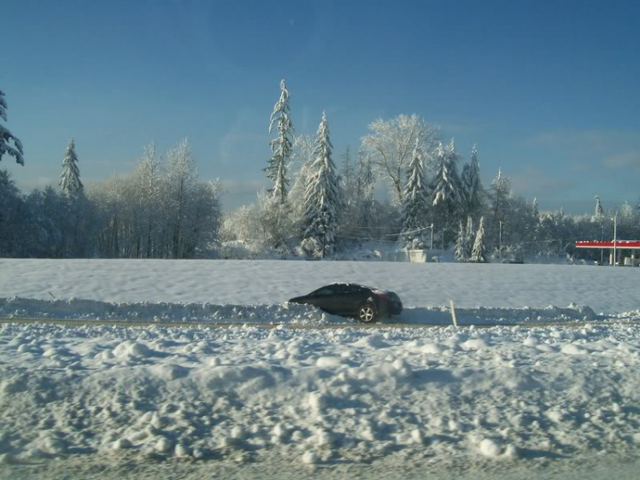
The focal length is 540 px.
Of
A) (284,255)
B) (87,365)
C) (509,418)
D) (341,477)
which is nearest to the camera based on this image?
(341,477)

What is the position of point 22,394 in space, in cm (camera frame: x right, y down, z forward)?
(-328, 170, 601)

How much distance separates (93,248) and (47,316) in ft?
157

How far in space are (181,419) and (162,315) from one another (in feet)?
47.3

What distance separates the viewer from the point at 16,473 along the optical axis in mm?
4862

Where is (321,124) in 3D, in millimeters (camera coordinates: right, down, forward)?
(196, -13041, 61249)

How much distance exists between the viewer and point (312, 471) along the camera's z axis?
4.88 m

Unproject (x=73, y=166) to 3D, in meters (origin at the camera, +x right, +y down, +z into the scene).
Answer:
(-32.80, -9.86, 72.53)

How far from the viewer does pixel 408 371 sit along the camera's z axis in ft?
21.2

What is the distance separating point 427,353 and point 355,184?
72.8 m

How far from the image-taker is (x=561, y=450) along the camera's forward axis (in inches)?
209

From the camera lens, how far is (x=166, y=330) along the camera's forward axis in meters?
11.6

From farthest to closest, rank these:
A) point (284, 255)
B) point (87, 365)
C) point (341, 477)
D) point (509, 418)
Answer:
point (284, 255)
point (87, 365)
point (509, 418)
point (341, 477)

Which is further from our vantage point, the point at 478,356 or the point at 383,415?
the point at 478,356

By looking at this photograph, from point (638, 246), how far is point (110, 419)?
75808 millimetres

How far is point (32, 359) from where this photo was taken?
722cm

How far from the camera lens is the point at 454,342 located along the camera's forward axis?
28.7 ft

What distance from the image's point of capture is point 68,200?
200ft

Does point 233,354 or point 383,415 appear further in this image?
point 233,354

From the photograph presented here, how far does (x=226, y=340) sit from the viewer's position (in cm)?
937

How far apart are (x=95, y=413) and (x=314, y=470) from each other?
250 cm

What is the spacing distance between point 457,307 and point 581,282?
10.8 metres

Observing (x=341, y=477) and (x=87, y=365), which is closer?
(x=341, y=477)
